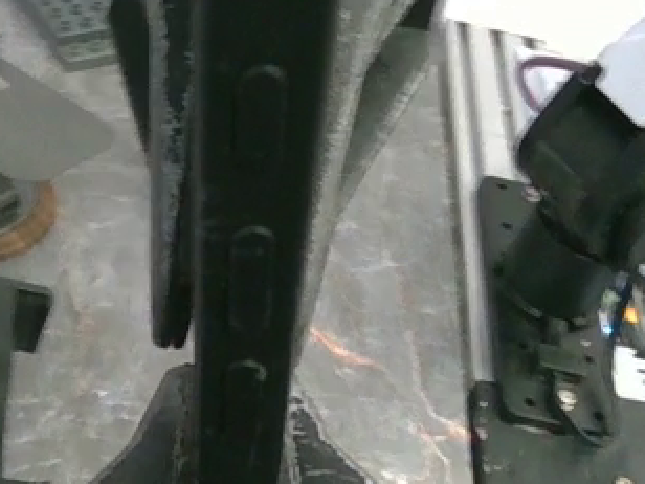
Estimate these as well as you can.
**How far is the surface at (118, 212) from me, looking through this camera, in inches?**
21.0 inches.

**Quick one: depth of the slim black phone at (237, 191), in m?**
0.060 metres.

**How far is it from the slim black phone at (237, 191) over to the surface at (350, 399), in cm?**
43.2 centimetres.

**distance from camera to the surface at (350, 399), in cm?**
48.3 centimetres.

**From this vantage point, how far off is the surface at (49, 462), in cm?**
41.2 centimetres.

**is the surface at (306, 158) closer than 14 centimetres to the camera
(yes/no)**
Yes.

